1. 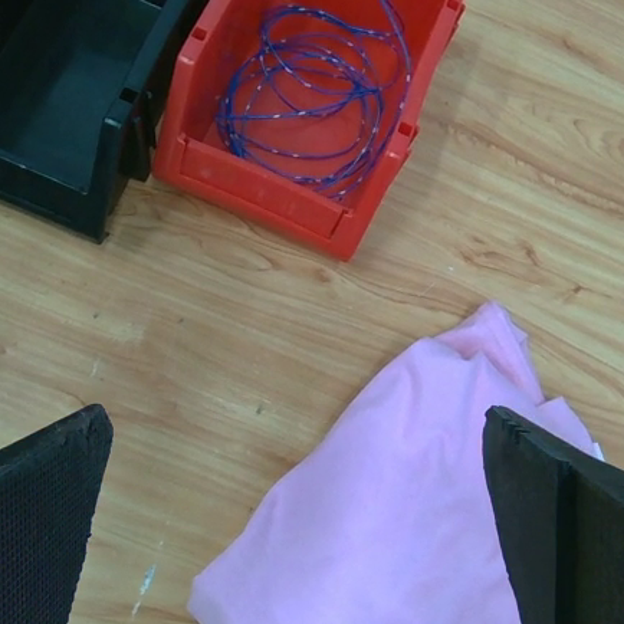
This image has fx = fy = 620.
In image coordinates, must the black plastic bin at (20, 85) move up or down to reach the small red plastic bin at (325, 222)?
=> down
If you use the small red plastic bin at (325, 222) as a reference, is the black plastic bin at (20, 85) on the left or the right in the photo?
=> left
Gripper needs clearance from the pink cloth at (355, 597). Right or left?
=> left
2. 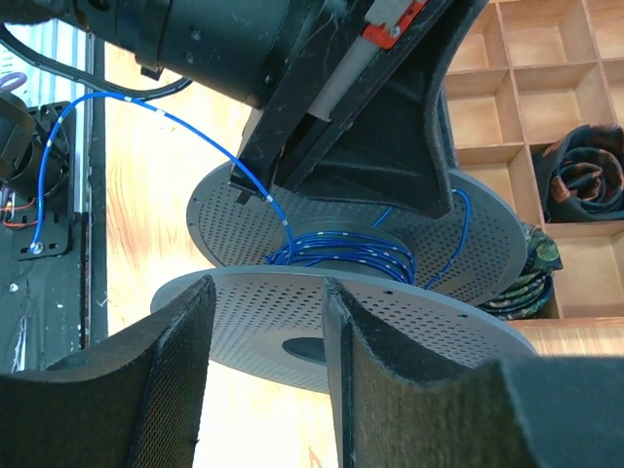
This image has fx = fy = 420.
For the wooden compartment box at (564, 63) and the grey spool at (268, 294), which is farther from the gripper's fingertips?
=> wooden compartment box
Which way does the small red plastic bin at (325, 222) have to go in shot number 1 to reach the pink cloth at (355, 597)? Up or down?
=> down
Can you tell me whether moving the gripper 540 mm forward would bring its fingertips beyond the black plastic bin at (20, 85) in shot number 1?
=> yes
